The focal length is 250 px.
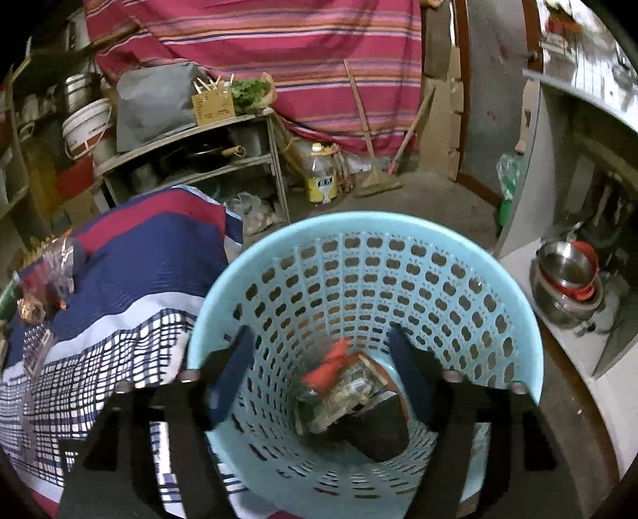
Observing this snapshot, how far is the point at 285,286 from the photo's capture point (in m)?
0.238

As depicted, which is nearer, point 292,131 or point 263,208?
point 263,208

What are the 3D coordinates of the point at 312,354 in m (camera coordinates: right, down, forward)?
(-0.010, 0.124, 0.315)

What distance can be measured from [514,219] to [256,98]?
1.055 metres

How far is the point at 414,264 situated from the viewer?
0.245m

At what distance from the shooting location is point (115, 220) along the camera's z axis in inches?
12.28

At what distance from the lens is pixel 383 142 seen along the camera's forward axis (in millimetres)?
1346

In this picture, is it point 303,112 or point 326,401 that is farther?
point 303,112

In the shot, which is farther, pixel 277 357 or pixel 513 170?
pixel 513 170

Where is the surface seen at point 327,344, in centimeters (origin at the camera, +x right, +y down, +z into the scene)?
(1.0, 11.4, 32.7)

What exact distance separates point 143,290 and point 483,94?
1.644 metres

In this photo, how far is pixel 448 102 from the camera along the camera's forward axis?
3.824 ft

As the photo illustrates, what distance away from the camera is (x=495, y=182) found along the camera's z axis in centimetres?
113.3

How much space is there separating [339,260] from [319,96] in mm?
1238

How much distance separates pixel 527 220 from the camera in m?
0.601

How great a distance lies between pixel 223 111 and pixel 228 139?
0.526 feet

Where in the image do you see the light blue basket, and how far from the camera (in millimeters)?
(518, 304), 144 millimeters

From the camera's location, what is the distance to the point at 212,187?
3.427 feet
